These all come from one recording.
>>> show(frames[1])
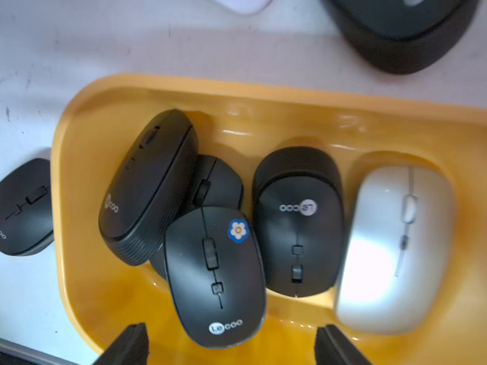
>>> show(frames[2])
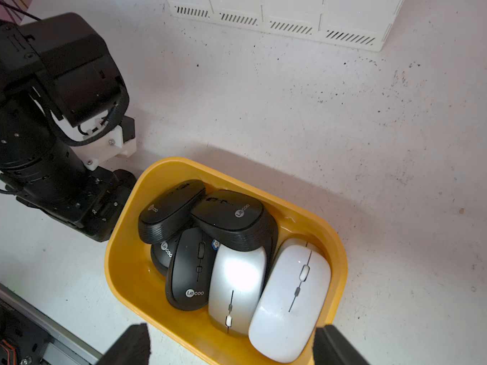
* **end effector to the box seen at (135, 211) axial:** 20 centimetres.
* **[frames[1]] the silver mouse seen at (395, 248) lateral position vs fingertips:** Right 9 centimetres.
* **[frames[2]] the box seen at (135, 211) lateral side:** Left.
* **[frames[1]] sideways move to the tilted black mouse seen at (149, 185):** Left 5 centimetres.
